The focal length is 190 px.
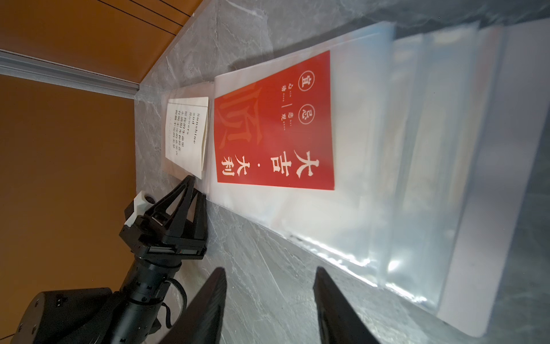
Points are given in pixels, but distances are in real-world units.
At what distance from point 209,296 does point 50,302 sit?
22.7 centimetres

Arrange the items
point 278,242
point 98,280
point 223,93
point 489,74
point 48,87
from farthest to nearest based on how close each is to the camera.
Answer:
point 98,280 → point 48,87 → point 223,93 → point 278,242 → point 489,74

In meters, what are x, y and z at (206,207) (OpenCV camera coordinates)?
(-0.098, 0.058, 0.301)

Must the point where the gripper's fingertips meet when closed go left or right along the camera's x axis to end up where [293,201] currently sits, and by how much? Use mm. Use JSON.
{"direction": "right", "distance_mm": 20}

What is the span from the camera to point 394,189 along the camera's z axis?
0.387ft

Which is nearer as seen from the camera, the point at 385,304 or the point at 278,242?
the point at 385,304

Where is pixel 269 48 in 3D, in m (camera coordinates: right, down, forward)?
(0.001, -0.117, 0.202)

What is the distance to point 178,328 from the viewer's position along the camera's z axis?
61mm

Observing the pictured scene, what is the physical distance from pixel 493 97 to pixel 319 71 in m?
0.095

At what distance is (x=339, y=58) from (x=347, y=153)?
0.061 metres

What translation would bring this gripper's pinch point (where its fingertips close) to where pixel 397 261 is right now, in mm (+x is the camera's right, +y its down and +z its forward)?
(77, 3, 22)

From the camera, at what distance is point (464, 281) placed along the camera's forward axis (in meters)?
0.102

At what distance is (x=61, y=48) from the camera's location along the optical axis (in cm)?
45.2

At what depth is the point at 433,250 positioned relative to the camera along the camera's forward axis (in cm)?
10.8

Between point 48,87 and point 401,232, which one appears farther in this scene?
point 48,87

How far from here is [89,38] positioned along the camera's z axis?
425mm

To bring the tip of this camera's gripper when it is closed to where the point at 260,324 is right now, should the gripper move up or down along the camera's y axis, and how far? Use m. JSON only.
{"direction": "down", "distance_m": 0.115}

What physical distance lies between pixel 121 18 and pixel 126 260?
63.3 centimetres

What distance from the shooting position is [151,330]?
0.845 ft

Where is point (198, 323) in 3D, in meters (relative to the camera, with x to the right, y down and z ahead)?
(-0.023, 0.047, 0.063)

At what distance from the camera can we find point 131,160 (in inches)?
25.25

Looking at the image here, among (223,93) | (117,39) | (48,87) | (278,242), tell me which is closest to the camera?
(278,242)

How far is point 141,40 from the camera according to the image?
0.441m

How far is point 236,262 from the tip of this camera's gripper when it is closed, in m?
0.171

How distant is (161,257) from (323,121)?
9.48 inches

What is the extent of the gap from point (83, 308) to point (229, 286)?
0.500 feet

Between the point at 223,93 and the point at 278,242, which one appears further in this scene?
the point at 223,93
